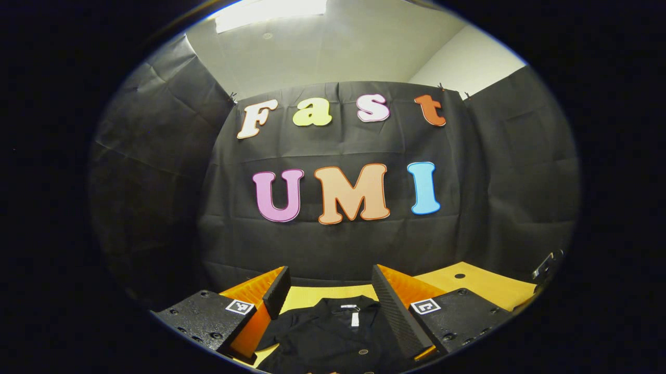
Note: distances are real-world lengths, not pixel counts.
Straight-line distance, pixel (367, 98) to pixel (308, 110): 35.4 centimeters.
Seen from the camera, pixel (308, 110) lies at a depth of 85.8 centimeters.
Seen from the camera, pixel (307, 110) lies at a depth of 85.8 centimeters.
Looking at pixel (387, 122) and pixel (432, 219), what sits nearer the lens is pixel (432, 219).
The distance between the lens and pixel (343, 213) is 72.1 centimeters.
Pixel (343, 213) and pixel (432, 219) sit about 41.5 centimeters from each other.
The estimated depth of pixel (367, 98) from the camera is 79.9 centimeters.
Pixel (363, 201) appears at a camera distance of 71.7 centimeters.
